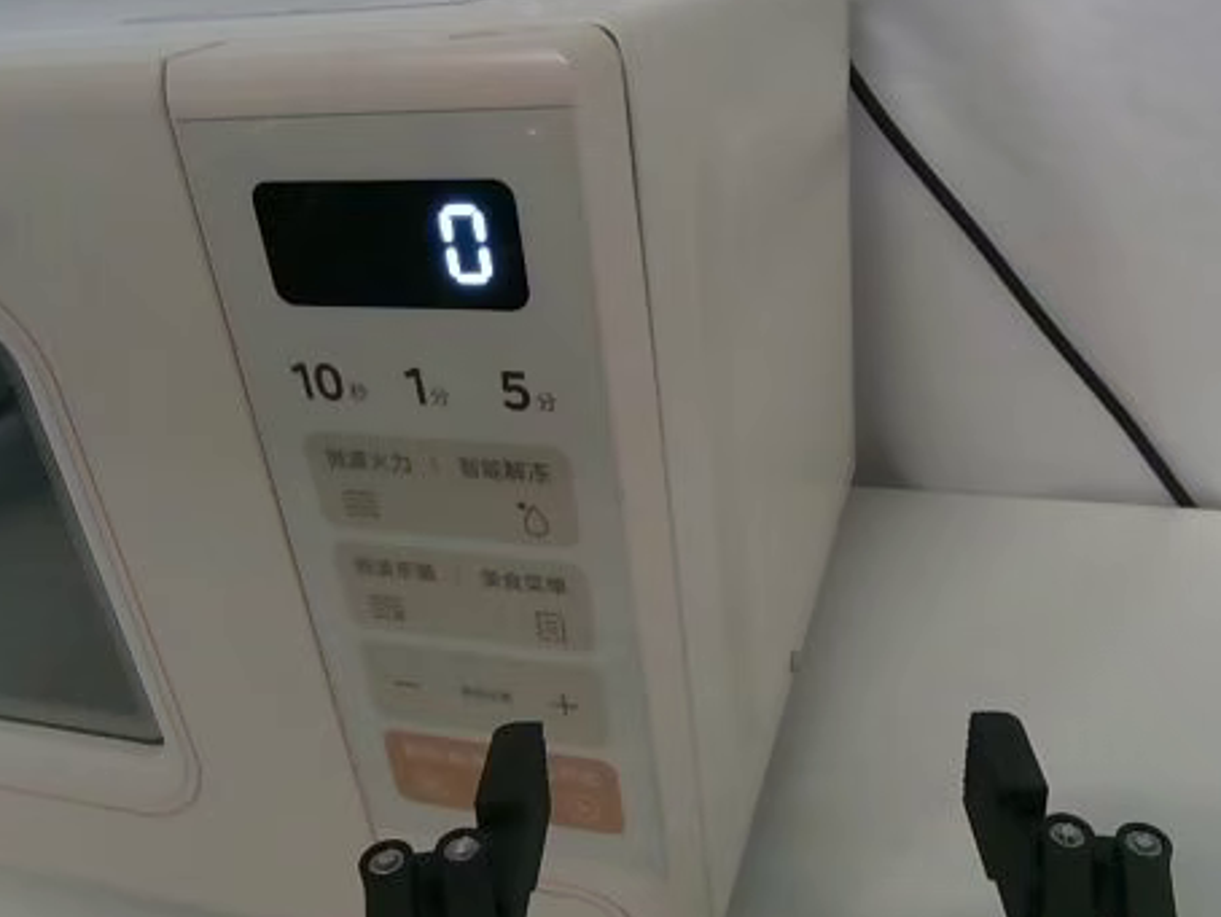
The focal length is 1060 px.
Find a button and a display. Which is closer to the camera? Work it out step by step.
Button: pixel (394, 485), depth ~ 21.3 cm
Display: pixel (345, 243), depth ~ 19.0 cm
Compare the depths: 19.0 < 21.3
Answer: display
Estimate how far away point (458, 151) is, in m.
0.177
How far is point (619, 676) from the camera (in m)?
0.219
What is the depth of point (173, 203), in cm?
19.7
